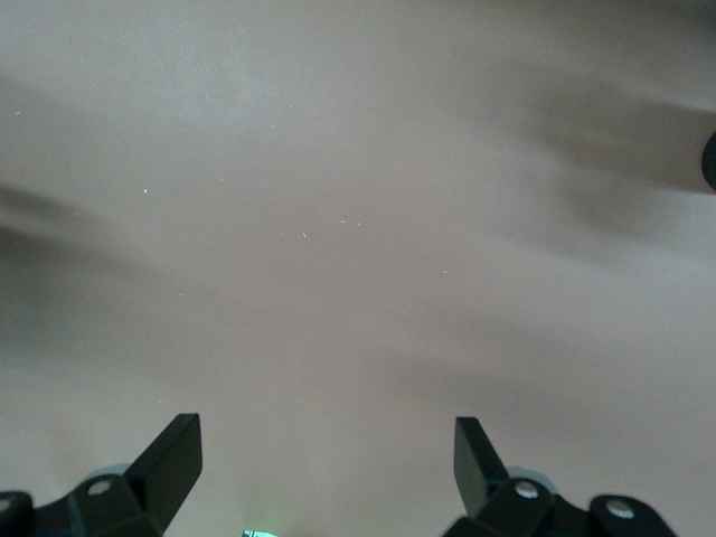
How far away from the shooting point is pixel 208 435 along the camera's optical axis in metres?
0.646

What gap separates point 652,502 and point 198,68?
87.9 cm

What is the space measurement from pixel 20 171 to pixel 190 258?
0.253 m

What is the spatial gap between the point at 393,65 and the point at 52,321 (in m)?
0.591

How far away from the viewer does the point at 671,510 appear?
63.8 cm

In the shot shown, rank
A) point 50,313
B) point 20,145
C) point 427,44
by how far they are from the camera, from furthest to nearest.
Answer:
point 50,313 → point 20,145 → point 427,44

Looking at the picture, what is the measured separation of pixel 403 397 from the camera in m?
0.620

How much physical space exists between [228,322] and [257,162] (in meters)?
0.224

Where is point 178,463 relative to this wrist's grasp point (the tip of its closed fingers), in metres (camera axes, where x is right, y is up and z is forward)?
(-0.045, 0.000, -0.032)

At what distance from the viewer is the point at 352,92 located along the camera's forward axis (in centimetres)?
53.8

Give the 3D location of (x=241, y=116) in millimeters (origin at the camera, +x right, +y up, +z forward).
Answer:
(-153, 195, 549)

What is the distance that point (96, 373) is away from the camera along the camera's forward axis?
0.632 m

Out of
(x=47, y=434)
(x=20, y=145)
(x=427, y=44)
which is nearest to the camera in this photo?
(x=427, y=44)

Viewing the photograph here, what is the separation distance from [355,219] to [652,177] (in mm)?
382

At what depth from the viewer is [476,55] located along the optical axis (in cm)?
52.3

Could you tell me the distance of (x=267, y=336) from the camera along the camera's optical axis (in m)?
0.609

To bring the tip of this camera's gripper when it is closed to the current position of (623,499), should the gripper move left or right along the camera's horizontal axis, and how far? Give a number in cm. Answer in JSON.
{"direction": "right", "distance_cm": 7.2}

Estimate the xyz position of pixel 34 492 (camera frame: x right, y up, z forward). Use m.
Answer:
(-0.517, -0.353, 0.681)

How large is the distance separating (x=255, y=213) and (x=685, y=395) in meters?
0.645

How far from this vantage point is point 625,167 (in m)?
0.542

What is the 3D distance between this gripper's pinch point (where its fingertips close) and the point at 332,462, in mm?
535

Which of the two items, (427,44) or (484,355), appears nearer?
(427,44)

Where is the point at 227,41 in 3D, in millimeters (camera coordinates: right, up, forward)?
(-165, 283, 532)

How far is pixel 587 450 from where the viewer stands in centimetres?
62.4

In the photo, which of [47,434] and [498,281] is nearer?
[498,281]

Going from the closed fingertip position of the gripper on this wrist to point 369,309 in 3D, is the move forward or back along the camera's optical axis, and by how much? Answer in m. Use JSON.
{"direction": "forward", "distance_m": 0.431}
